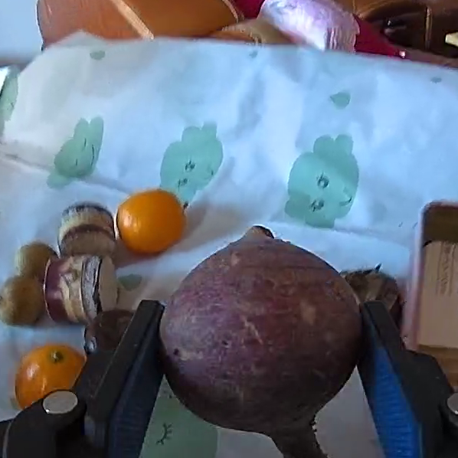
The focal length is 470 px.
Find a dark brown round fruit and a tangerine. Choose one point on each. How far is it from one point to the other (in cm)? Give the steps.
Dark brown round fruit: pixel (259, 332), depth ≈ 9.2 cm
Tangerine: pixel (54, 366), depth ≈ 16.0 cm
Gap in the image plane ≈ 8.8 cm
Depth gap = 16.0 - 9.2 = 6.8 cm
Total distance = √(gap in the image plane² + depth gap²) = √(8.8² + 6.8²) = 11.1 cm
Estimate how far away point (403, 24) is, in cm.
199.5
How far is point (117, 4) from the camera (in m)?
1.12
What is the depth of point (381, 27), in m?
1.94
